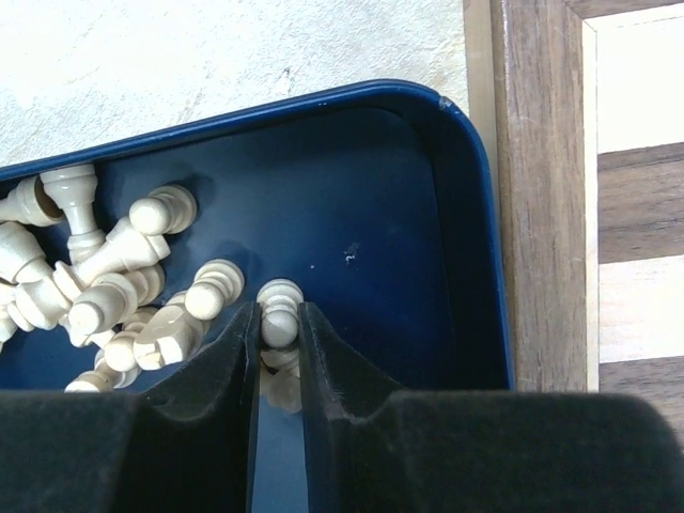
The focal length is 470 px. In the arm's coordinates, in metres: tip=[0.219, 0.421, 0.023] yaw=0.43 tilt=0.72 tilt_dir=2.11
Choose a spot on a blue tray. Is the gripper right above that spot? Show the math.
Blue tray: pixel (337, 176)
Spot straight below the gripper: (279, 311)
Error right in the image ≈ 0.018 m
Error up in the image ≈ 0.042 m
Image right, in the arm's axes = (cos(yaw), sin(yaw)) = (cos(0.43), sin(0.43)) = (0.909, 0.417)
Image up, in the arm's axes = (-sin(yaw), cos(yaw)) = (-0.417, 0.909)
Move = error right × image right + error up × image up = 0.018 × (0.909, 0.417) + 0.042 × (-0.417, 0.909) = (-0.001, 0.046) m
New position = tip + move = (0.219, 0.421) + (-0.001, 0.046) = (0.218, 0.467) m
Length of the move = √((-0.001)² + 0.046²) = 0.046 m
Lined up (within 0.02 m)? 0.046 ≥ 0.02, so no
